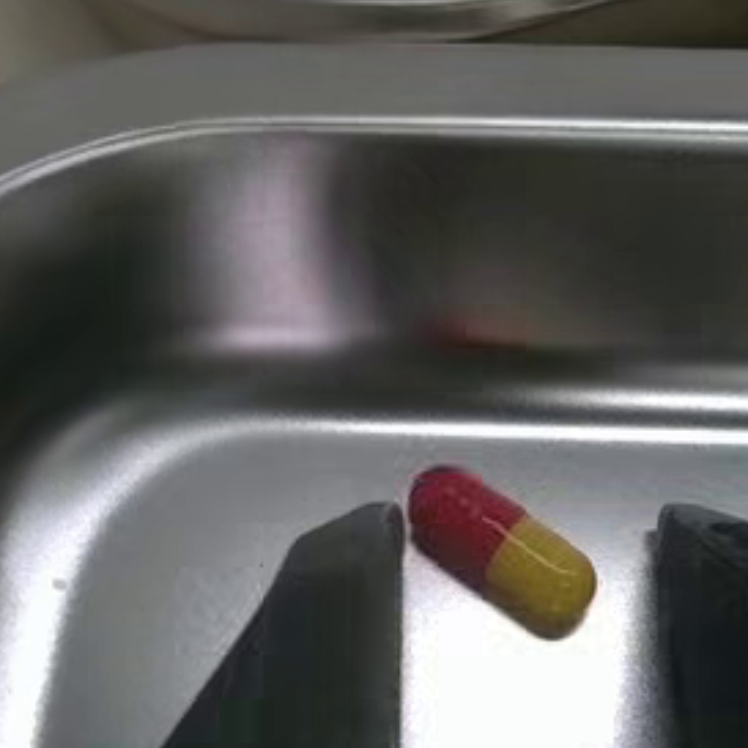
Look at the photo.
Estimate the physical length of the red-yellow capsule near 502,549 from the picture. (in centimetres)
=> ~2.0 centimetres.
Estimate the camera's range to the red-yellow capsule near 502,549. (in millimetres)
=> ~97 millimetres.
